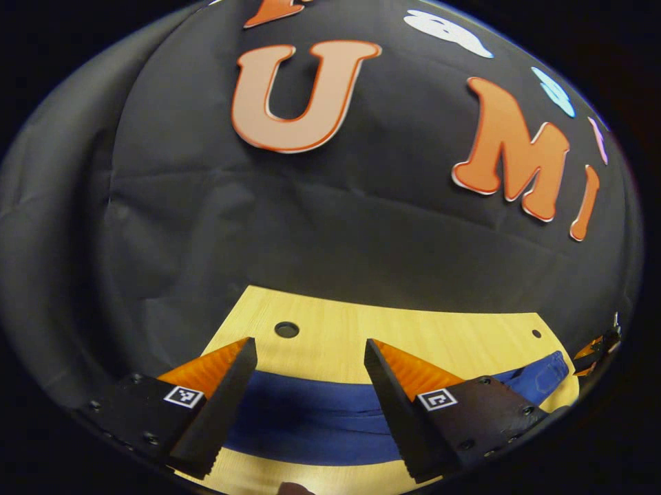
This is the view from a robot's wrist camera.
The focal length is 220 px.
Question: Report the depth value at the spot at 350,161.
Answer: 15.0 inches

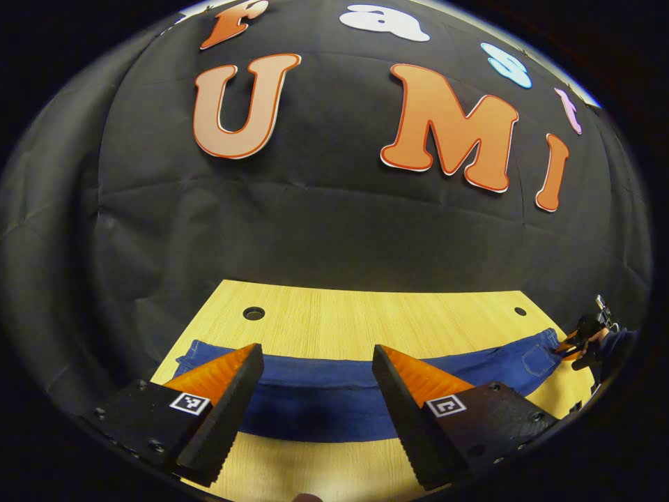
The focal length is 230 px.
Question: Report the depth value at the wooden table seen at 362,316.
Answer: 22.6 inches

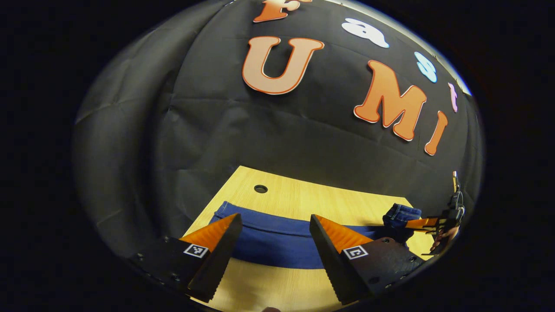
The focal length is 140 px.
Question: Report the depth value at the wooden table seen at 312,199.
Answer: 22.6 inches

